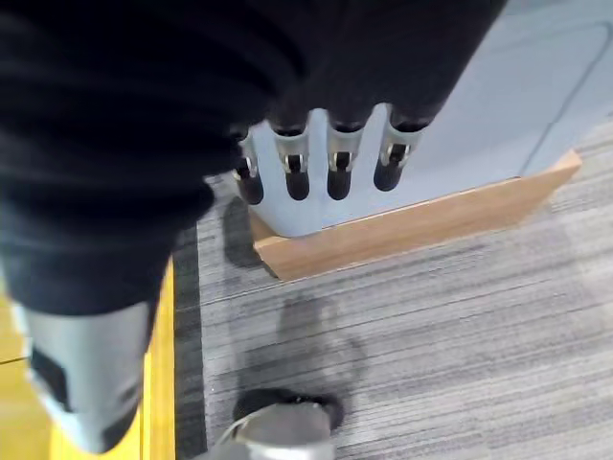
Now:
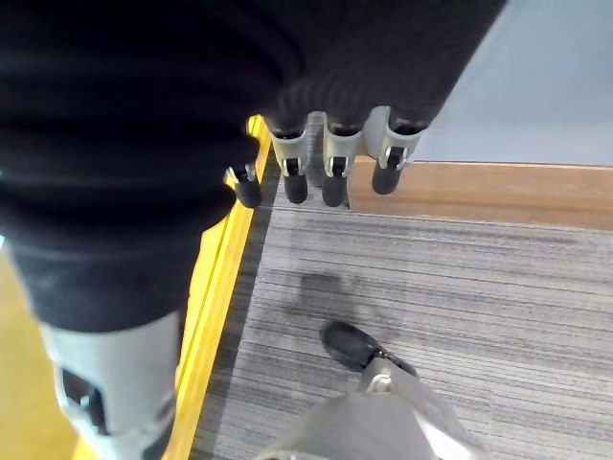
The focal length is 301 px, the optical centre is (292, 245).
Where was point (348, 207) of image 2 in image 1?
[278, 279]
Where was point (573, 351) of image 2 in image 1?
[527, 348]
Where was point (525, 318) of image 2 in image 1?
[475, 332]
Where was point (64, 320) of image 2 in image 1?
on the gripper
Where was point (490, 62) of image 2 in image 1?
hidden
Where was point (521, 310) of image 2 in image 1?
[469, 325]
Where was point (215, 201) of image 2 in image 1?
on the gripper
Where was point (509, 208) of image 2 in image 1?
[420, 236]
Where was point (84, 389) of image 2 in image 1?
on the gripper
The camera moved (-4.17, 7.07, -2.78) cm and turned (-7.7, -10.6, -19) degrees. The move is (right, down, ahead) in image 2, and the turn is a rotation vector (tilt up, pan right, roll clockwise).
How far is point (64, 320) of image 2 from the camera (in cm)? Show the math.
Same point in image 1: it moves with the camera, so can't triangulate
Estimated depth: about 5.4 cm
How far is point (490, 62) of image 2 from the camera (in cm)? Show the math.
Same point in image 1: hidden, so can't triangulate
Estimated depth: about 28.8 cm
